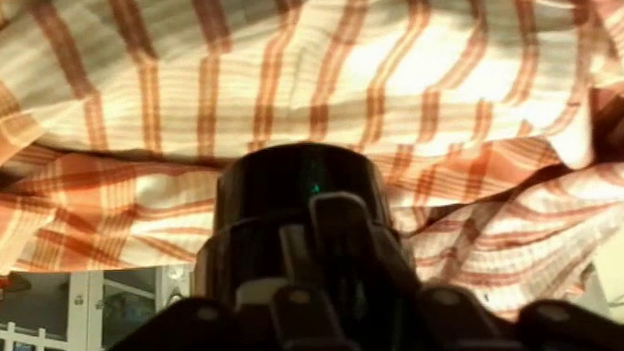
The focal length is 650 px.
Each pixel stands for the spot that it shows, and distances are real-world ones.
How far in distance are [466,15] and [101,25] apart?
0.142m

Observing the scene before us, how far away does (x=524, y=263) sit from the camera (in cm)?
43.0

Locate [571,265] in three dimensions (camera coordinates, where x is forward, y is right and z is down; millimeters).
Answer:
(456, 169, 60)

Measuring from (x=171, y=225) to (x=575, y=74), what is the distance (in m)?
0.213

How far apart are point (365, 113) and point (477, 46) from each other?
6.7 cm

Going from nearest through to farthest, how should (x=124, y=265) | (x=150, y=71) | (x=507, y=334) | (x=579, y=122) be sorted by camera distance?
(x=507, y=334) < (x=150, y=71) < (x=579, y=122) < (x=124, y=265)

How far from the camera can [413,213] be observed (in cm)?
44.1

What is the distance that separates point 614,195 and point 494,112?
83mm

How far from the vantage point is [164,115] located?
314mm

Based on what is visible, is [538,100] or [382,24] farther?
[538,100]

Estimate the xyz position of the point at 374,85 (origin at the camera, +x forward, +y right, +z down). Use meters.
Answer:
(0.307, 0.028, -0.041)

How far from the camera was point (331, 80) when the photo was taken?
29.6 cm

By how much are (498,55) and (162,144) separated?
16.2 cm

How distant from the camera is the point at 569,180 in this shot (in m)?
0.373

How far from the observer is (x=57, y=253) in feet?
1.334

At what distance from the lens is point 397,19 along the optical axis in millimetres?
260

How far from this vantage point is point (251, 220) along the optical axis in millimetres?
166

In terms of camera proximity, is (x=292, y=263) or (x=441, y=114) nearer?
(x=292, y=263)

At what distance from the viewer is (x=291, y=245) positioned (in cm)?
15.3

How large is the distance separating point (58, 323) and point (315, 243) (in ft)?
7.632

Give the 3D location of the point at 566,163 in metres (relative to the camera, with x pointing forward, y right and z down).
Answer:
(0.366, 0.132, -0.006)

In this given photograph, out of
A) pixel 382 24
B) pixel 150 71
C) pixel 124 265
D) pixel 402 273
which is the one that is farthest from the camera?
pixel 124 265

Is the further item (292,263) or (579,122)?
(579,122)
